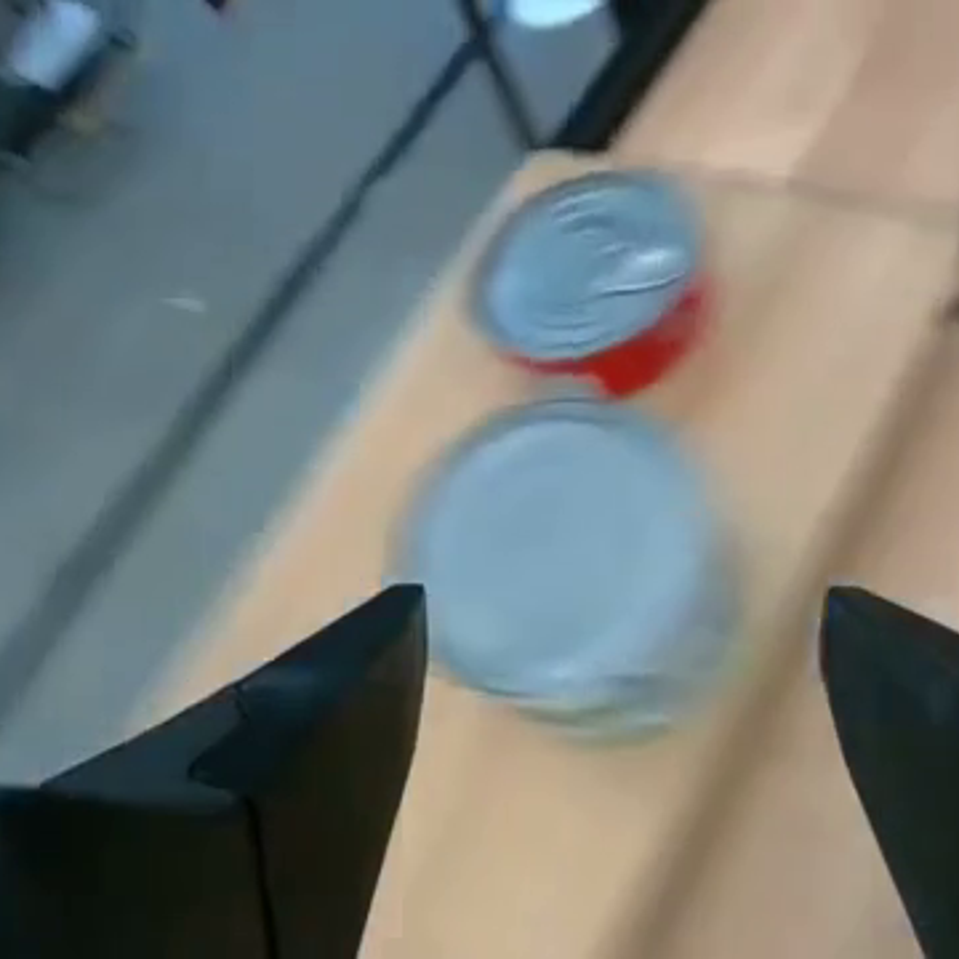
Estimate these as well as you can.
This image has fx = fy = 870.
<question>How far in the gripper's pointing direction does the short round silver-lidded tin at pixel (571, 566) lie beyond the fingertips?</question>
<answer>Estimated 9.8 centimetres.</answer>
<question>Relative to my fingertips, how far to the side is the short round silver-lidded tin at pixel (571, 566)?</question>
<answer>I'd say 0.2 centimetres to the left.</answer>
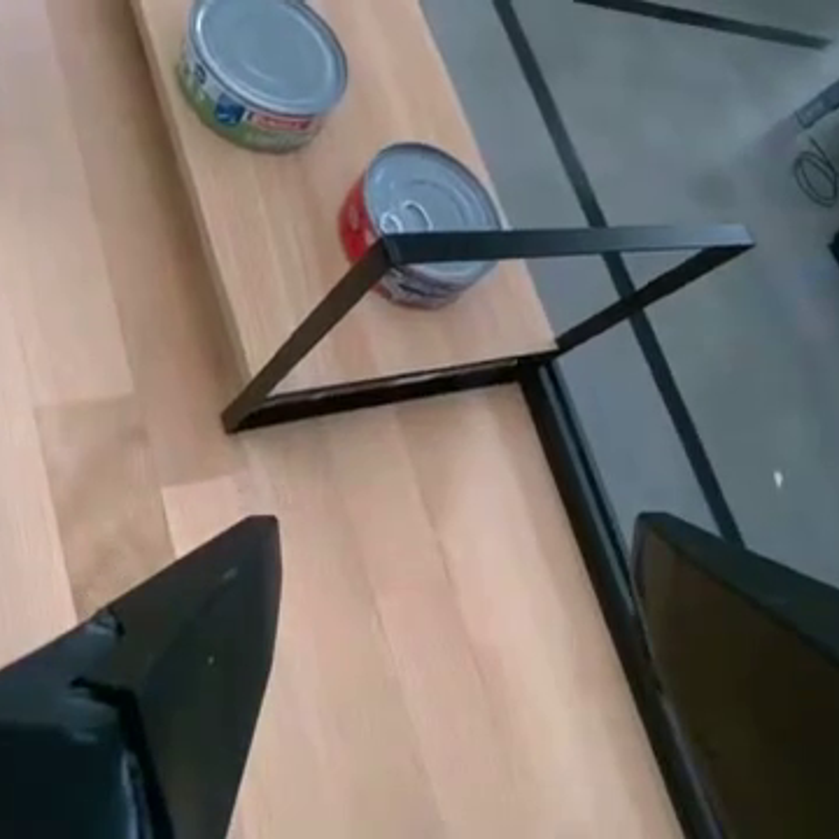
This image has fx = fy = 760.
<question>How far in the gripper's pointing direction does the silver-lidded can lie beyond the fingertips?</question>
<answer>Estimated 32.2 centimetres.</answer>
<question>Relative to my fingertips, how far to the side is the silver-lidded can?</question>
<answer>I'd say 6.9 centimetres to the left.</answer>
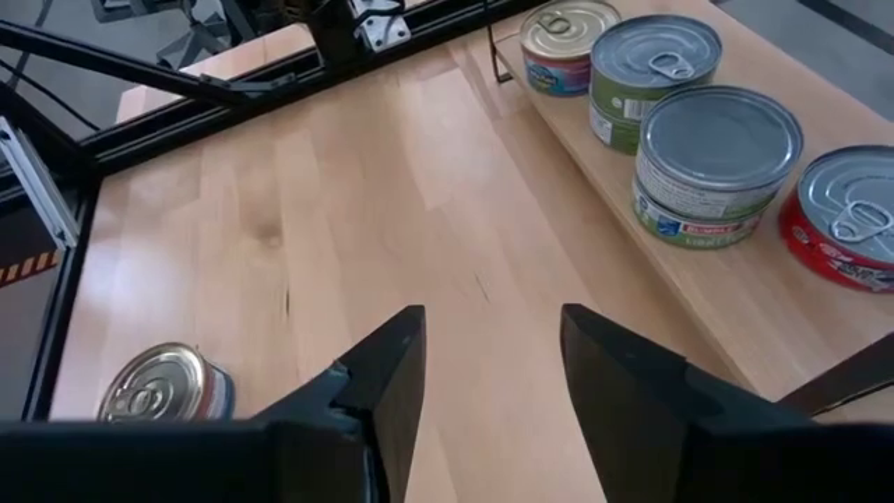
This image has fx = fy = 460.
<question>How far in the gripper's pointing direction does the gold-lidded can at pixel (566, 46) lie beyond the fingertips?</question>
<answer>Estimated 31.7 centimetres.</answer>
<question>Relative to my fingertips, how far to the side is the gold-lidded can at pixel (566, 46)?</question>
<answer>I'd say 9.1 centimetres to the right.</answer>
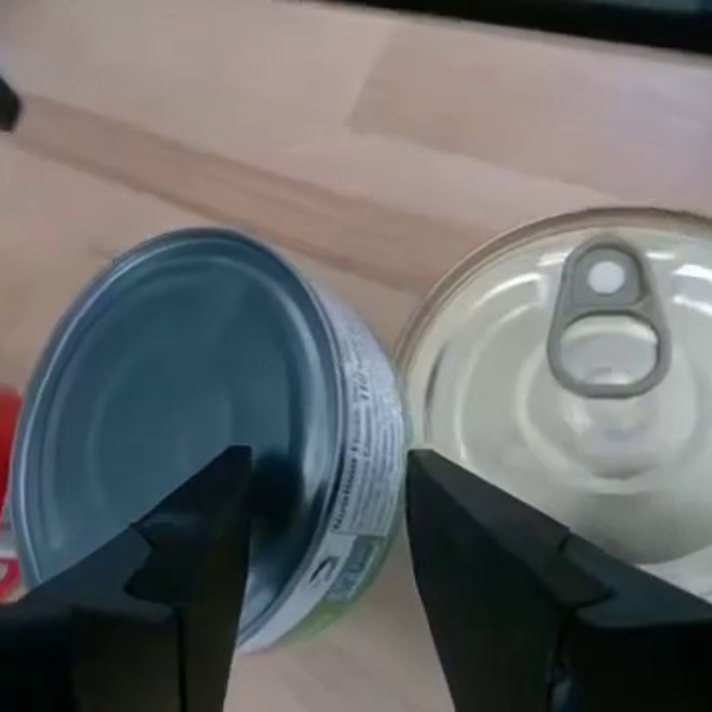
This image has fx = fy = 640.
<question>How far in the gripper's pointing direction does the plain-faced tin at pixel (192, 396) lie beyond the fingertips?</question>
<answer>Estimated 1.3 centimetres.</answer>
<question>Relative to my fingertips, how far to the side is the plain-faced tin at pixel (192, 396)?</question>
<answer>I'd say 2.6 centimetres to the left.</answer>
